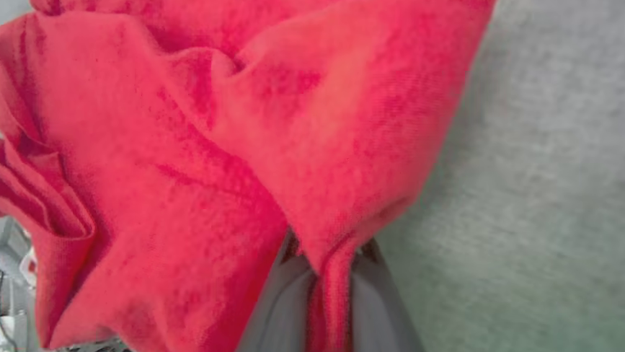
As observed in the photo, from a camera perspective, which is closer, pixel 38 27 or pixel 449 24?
pixel 449 24

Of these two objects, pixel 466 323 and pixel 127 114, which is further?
pixel 127 114

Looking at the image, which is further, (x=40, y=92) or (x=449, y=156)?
(x=40, y=92)

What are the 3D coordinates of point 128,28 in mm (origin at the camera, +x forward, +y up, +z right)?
(152, 62, -78)

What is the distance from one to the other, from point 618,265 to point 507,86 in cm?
5.4

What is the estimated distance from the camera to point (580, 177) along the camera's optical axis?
8.6 cm

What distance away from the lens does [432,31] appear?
0.285ft

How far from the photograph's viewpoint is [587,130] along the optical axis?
0.087 metres

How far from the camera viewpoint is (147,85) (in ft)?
0.485

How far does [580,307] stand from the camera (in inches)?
3.34

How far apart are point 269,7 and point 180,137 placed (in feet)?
0.195

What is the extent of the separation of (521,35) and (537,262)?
6.2 cm

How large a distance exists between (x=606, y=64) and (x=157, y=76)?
5.70 inches

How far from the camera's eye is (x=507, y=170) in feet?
0.310

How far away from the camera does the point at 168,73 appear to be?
0.435ft

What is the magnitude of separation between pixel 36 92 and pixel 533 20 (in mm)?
222

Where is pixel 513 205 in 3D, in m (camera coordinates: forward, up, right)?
(0.093, -0.008, 0.054)

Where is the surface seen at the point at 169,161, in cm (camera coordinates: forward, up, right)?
(14.5, 0.6, -5.8)

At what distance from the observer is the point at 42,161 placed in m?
0.176

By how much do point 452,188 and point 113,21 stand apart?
156 mm

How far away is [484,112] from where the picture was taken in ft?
0.324
